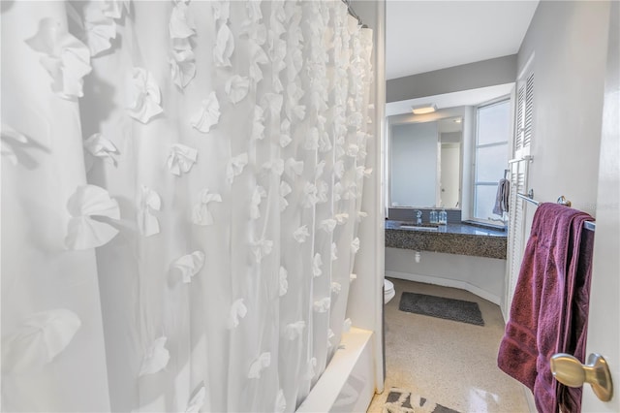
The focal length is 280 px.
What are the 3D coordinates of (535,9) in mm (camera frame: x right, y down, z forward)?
(1496, -1309, 1865)

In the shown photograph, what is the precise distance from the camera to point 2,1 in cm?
35

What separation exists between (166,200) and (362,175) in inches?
43.2

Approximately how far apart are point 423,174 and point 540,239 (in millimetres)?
2525

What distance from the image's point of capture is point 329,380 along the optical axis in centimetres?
124

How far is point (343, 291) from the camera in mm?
1383

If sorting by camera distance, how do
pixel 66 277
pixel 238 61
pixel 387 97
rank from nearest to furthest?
pixel 66 277 < pixel 238 61 < pixel 387 97

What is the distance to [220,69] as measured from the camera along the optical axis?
67 cm

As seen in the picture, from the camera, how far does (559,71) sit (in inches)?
54.0

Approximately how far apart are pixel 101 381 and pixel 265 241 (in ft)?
1.50

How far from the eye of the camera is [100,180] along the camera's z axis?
485 mm

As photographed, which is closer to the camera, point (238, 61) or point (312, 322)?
point (238, 61)

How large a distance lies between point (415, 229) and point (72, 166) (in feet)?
10.5

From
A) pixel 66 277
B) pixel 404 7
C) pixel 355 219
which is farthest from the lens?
pixel 404 7

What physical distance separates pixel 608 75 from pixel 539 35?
172 centimetres

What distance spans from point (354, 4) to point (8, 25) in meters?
1.64

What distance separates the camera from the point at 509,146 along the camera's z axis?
2.62m

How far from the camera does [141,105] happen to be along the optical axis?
1.67ft

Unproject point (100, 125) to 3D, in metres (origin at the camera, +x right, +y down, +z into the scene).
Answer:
(-0.36, -0.14, 0.48)

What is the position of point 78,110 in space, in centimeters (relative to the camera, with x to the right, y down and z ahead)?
(-35, -15, 42)

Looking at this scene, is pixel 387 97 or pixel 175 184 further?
pixel 387 97

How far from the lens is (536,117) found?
1.78 m

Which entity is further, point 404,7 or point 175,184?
point 404,7
